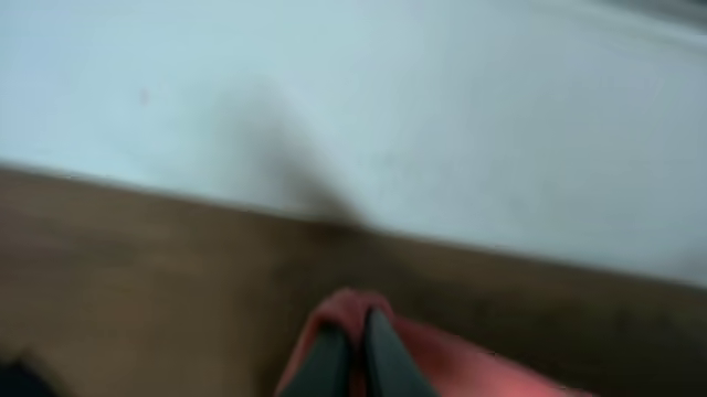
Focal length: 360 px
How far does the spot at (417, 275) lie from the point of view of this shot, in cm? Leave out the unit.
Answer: 53.2
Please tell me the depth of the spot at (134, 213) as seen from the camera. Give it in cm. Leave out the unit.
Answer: 48.5
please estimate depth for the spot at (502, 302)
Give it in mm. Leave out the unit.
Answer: 538
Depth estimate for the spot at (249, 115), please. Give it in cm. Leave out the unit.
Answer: 40.6
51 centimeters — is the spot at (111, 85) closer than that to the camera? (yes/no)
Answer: Yes
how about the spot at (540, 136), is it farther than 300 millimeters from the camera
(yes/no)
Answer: Yes
